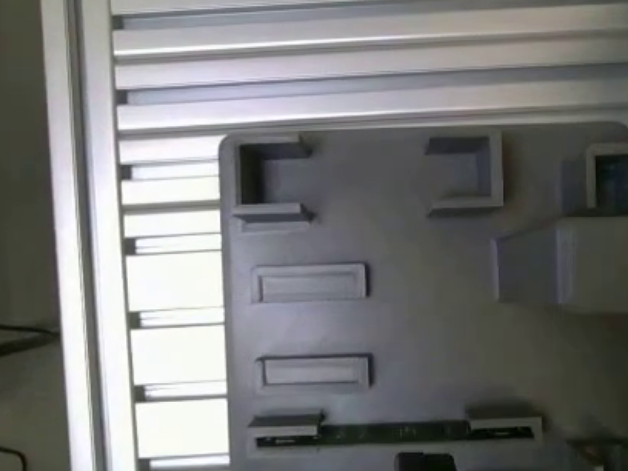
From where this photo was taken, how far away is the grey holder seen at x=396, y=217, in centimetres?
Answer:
31.4cm
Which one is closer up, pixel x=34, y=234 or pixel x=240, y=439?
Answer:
pixel x=240, y=439
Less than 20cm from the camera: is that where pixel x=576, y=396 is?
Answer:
no
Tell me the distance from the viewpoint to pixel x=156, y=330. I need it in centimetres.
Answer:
33.3cm
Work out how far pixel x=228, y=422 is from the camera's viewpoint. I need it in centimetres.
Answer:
31.8cm
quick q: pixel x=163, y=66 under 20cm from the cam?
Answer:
no
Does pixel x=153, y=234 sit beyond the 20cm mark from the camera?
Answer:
yes
